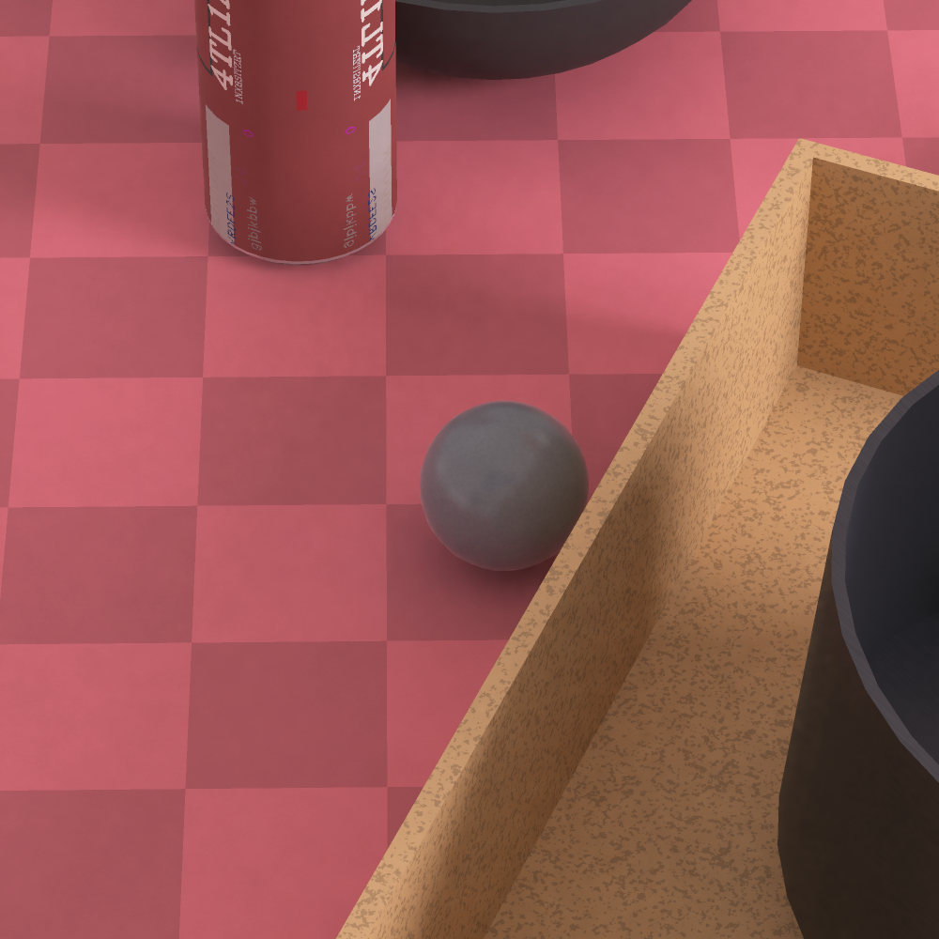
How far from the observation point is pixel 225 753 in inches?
41.09

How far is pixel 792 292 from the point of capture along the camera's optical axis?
1.110m

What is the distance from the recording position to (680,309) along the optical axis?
1.160 metres

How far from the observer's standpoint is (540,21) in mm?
1168

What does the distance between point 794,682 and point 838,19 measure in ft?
0.882

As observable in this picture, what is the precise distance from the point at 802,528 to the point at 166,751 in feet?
0.575

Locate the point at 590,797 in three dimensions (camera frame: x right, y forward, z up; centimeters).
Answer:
(2.9, 103.0, -7.9)

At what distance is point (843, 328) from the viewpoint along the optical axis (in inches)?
44.26

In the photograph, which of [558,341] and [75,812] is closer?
[75,812]

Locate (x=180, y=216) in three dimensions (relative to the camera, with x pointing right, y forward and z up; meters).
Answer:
(-0.080, 1.187, 0.070)

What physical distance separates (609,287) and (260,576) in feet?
0.469

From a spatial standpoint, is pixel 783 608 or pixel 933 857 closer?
pixel 933 857

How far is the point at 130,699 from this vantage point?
1.056 m

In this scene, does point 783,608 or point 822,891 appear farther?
point 783,608

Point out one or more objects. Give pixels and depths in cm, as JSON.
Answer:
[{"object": "ball", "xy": [503, 485], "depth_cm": 105.9}]

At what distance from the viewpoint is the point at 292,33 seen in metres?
1.112

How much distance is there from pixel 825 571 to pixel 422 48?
30.0 centimetres

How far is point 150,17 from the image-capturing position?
1.251 m
